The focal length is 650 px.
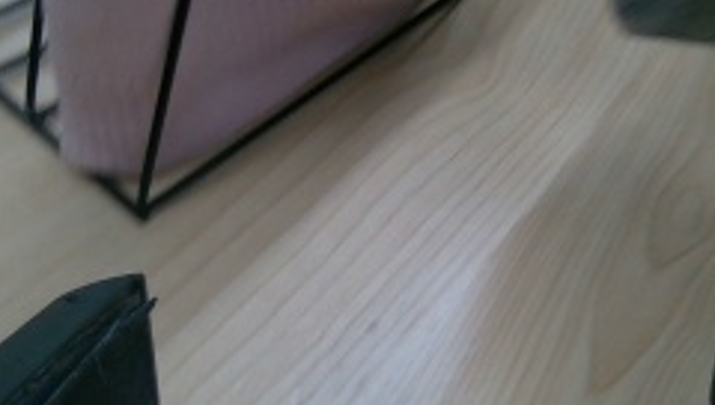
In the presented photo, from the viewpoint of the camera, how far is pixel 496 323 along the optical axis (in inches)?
7.80

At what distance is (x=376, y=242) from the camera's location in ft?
0.71

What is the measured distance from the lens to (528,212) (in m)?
0.23

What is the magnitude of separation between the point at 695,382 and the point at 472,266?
0.08 metres

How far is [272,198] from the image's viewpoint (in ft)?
0.74

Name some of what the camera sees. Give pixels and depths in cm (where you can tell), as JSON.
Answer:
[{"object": "pink cloth", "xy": [239, 13], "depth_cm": 21.7}, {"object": "wire rack", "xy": [165, 87]}]

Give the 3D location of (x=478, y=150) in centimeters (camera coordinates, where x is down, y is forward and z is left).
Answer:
(-1.9, 24.6, -4.6)

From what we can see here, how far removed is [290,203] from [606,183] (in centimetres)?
11.7

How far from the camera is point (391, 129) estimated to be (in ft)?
0.82

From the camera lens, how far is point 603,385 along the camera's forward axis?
187 millimetres

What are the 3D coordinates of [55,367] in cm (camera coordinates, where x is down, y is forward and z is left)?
(1.8, 7.0, 3.3)

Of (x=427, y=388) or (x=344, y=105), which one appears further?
(x=344, y=105)

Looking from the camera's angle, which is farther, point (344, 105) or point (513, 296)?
point (344, 105)

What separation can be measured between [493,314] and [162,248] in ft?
0.35

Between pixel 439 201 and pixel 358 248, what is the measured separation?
0.04 metres

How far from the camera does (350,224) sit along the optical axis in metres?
0.22

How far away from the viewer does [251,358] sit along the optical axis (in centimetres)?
18.5
